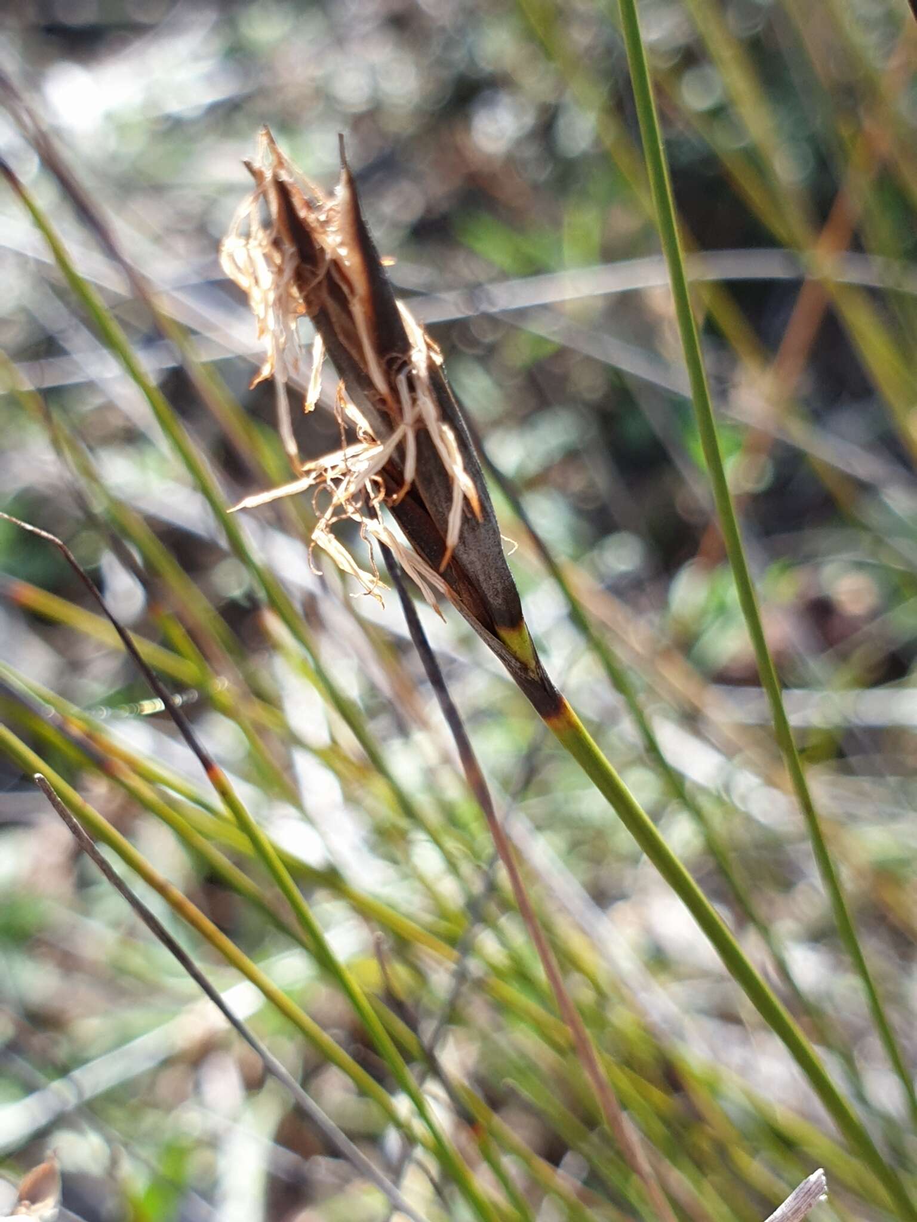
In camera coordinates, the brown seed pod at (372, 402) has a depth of 3.1 inches.
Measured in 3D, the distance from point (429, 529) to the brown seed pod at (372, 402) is 0.3 inches.
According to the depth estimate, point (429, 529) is 3.2 inches from the camera.
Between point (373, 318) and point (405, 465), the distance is 0.3 inches.
